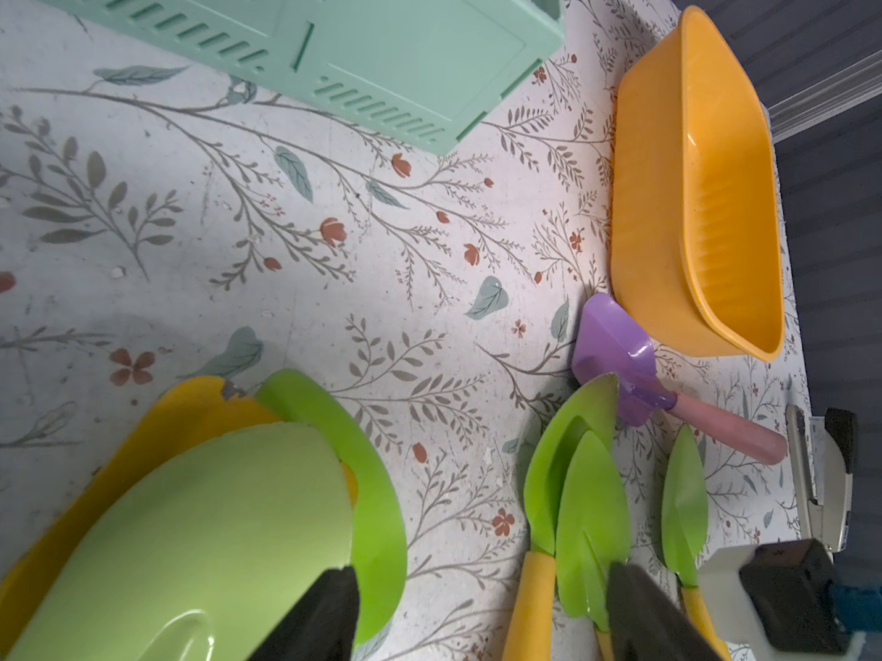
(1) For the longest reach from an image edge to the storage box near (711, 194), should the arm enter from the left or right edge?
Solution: left
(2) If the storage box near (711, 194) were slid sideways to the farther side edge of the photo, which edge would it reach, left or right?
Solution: left
